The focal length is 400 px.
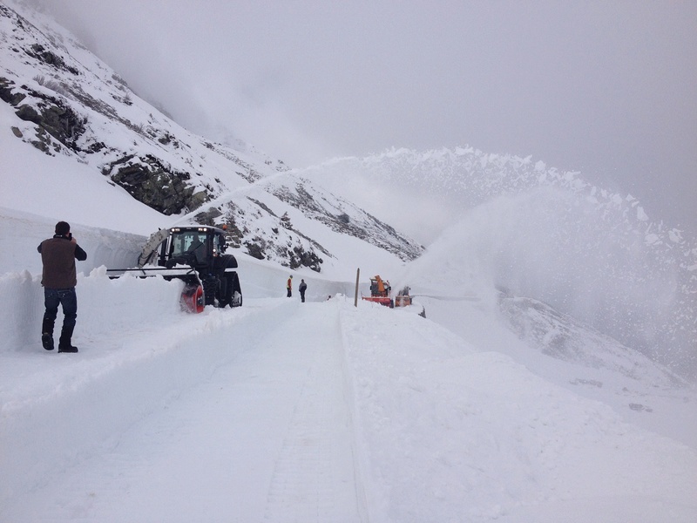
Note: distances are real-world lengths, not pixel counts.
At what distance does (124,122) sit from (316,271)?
75.3 ft

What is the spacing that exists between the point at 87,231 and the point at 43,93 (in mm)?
19537

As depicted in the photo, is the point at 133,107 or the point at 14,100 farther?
the point at 133,107

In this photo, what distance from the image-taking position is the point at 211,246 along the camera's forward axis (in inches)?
524

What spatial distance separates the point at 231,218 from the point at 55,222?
24.8m

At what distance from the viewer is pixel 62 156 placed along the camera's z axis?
21.9 meters

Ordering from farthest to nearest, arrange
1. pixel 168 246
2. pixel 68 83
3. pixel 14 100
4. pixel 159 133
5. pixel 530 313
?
pixel 530 313, pixel 159 133, pixel 68 83, pixel 14 100, pixel 168 246

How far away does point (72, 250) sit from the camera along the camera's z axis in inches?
231

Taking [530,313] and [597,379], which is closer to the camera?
[597,379]

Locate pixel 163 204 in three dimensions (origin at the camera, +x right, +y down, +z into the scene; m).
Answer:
(-12.68, -3.91, 27.47)

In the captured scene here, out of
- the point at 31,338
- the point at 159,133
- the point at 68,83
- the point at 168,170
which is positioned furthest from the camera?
the point at 159,133

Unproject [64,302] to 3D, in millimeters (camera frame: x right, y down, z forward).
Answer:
(-4141, 590, 5840)

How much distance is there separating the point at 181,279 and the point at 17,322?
219 inches

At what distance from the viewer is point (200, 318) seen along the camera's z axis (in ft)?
34.2

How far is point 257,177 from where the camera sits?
74000 mm

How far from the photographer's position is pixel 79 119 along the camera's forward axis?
2595 centimetres

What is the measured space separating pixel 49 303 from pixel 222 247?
801cm

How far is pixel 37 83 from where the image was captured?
25.1 meters

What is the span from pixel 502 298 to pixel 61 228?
66391mm

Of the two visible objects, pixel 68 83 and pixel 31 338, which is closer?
pixel 31 338

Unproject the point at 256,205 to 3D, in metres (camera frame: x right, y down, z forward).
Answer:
(-9.61, -5.88, 41.94)

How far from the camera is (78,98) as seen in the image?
108 feet

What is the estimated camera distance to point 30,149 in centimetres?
1966
